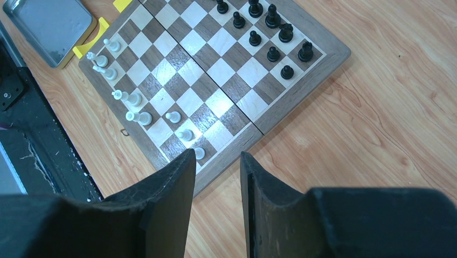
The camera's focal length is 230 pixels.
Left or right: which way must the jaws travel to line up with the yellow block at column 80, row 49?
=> left
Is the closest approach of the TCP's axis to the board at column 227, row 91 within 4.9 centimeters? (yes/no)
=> no
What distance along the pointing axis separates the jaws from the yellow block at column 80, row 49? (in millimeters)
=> 257 millimeters
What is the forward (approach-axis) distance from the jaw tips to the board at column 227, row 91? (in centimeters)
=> 14.9 centimeters
